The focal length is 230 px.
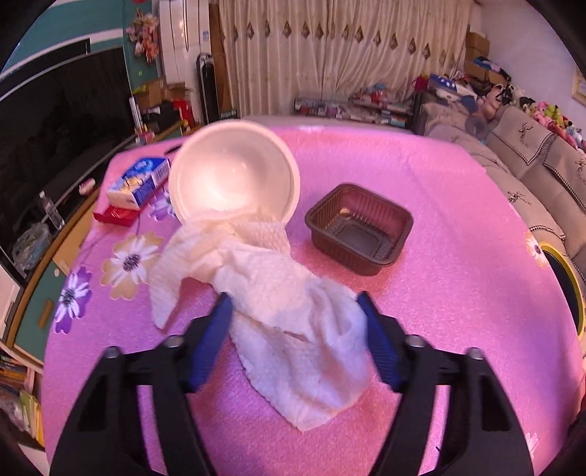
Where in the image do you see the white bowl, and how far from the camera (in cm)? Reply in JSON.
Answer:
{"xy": [234, 174], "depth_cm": 14.9}

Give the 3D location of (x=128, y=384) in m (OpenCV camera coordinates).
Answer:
(-0.056, 0.049, 0.050)

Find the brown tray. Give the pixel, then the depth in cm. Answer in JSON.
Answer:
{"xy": [360, 227], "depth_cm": 18.0}

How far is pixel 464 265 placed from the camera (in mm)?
156

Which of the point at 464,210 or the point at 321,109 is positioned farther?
the point at 321,109

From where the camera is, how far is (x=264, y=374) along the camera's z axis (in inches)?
4.01

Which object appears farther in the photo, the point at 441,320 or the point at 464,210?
the point at 464,210

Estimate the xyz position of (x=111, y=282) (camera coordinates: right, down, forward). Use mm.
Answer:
(-149, 34, 141)

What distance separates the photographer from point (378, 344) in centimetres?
8.0

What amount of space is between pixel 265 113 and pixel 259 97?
0.726 ft

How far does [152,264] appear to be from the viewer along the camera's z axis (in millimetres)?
156

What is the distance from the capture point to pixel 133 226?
0.609ft

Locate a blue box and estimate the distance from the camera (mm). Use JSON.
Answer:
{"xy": [142, 180], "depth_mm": 193}

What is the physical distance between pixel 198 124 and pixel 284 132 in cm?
213.3

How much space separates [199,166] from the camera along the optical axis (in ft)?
0.467

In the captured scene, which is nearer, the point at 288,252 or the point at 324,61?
the point at 288,252

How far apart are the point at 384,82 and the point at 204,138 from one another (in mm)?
2757

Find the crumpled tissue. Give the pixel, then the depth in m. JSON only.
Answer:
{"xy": [279, 293], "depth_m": 0.116}

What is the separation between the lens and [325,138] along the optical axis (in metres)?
0.276

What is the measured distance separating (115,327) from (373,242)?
0.207 m

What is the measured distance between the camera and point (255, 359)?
10.6 centimetres
